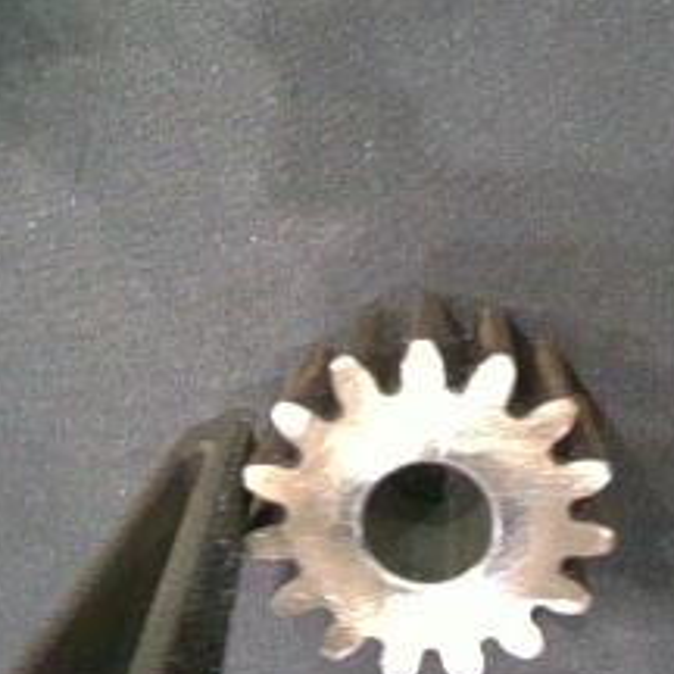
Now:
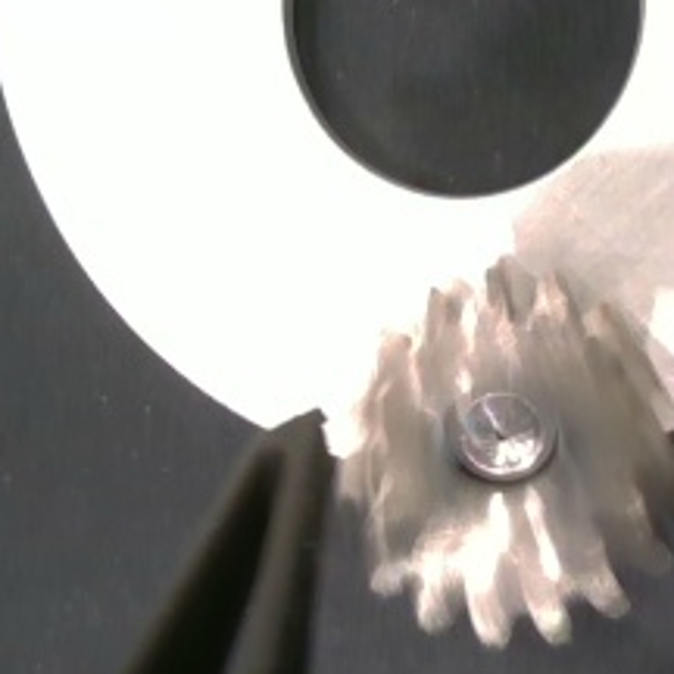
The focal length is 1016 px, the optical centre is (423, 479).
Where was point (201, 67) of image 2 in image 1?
out of view
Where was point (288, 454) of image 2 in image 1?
on the gripper
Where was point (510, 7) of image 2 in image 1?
out of view
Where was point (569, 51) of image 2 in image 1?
out of view
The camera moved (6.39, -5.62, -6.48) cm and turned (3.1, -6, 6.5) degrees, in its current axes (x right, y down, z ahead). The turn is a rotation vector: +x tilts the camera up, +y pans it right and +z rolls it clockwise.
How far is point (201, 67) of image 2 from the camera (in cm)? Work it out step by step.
Match in image 1: out of view, so can't triangulate
Depth ≈ 14.7 cm
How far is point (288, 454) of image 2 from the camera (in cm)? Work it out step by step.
Match in image 1: it moves with the camera, so can't triangulate
Depth ≈ 11.6 cm
